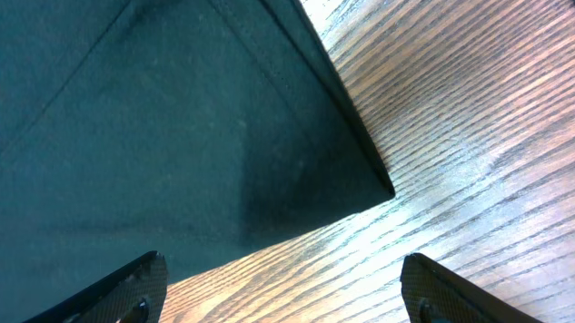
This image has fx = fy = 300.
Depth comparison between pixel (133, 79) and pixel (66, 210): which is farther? pixel (66, 210)
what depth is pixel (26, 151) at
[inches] I'd say 7.1 in.
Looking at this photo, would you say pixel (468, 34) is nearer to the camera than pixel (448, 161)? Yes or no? Yes.
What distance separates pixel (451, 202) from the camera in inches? Approximately 5.6 in.
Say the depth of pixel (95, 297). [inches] Approximately 2.4 in.
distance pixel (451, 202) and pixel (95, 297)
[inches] Estimated: 5.7 in.
